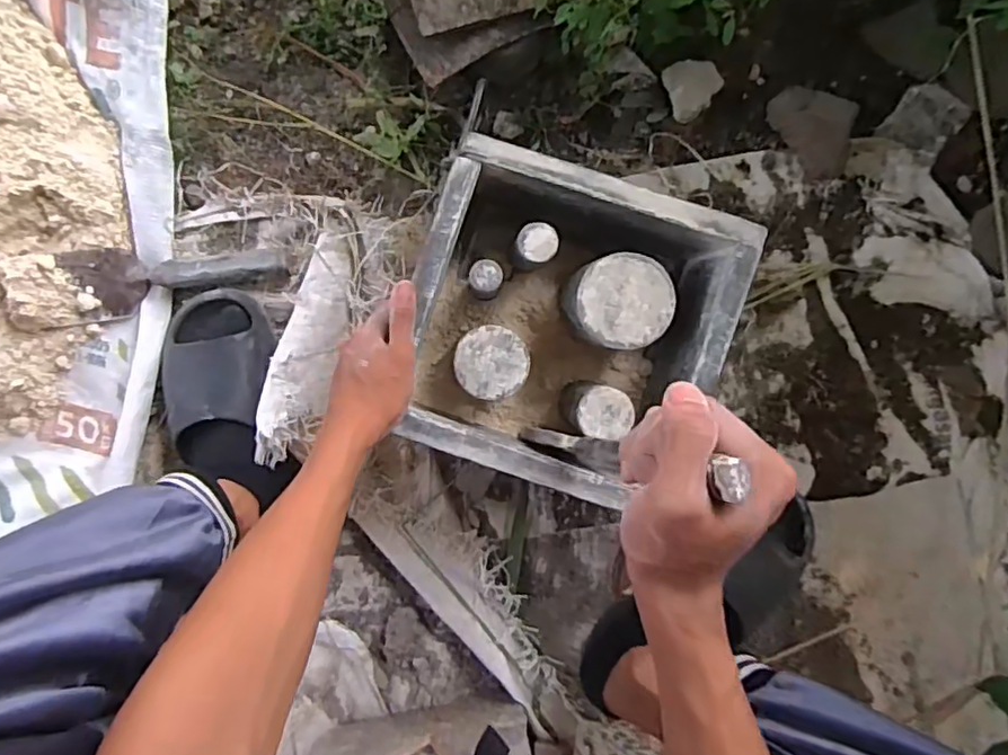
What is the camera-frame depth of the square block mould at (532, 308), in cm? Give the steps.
Opposite edges: (414, 278), (721, 380)
Real size across the view: about 27.1 cm
Size in the image = sqrt((721 - 414)^2 + (380 - 278)^2) = 324 px
Focal length: about 660 px
Depth = focal length * real size / size in the image = 660 * 27.1 / 324 = 55.2 cm
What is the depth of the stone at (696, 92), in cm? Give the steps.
Opposite edges: (687, 59), (687, 124)
Real size across the view: about 6.1 cm
Size in the image = 124 - 59 = 65 px
Depth = focal length * real size / size in the image = 660 * 6.1 / 65 = 61.9 cm
